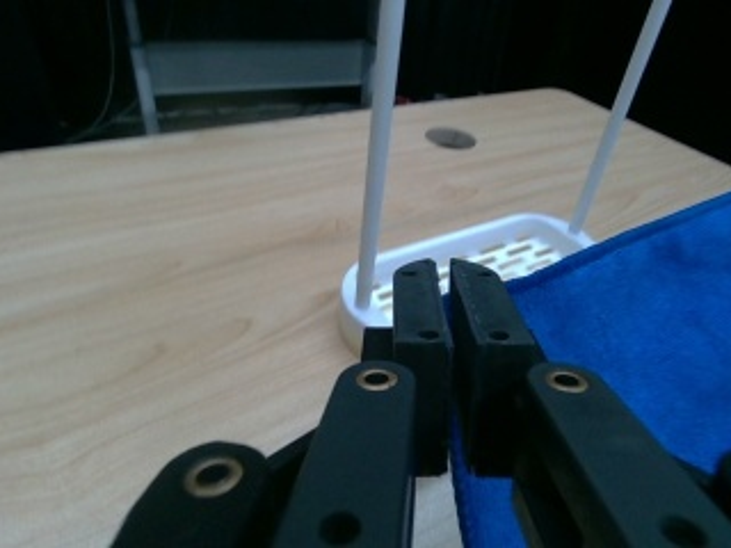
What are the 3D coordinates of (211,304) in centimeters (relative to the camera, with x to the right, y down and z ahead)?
(-8.2, 1.6, 27.0)

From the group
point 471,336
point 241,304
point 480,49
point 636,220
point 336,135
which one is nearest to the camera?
point 471,336

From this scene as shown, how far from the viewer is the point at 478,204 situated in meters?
0.380

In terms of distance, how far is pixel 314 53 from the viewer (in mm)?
1650

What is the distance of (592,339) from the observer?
5.93 inches

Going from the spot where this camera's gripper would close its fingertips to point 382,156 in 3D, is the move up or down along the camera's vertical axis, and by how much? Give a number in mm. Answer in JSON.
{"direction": "up", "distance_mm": 53}

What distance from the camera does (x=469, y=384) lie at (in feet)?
0.261

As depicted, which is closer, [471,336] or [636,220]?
[471,336]

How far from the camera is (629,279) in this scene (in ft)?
0.528

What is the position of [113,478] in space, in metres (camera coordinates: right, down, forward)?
(-0.096, 0.078, 0.193)

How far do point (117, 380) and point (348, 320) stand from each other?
10.7 cm

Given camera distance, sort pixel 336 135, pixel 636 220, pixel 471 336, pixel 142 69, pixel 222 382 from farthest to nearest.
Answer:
pixel 142 69 → pixel 336 135 → pixel 636 220 → pixel 222 382 → pixel 471 336

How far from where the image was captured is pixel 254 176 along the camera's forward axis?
0.382 m

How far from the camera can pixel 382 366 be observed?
0.074m

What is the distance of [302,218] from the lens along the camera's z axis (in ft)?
1.126

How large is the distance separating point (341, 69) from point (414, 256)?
1.610 metres

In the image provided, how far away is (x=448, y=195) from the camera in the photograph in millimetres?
387

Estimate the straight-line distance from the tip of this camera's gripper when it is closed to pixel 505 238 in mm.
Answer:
220

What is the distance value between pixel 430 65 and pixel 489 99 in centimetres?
195.9

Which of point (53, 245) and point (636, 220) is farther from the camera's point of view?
point (636, 220)

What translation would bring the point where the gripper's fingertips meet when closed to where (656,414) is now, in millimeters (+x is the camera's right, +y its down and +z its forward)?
(70, 34, 29)

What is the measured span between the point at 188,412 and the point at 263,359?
0.137 ft

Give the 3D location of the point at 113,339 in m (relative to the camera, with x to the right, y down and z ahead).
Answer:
(-0.122, 0.032, 0.246)

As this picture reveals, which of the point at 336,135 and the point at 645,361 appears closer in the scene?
the point at 645,361

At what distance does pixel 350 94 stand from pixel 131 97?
2.805 feet

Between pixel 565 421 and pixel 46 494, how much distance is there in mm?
199

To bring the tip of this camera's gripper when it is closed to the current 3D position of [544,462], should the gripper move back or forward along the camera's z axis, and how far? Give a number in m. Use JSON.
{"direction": "back", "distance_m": 0.050}
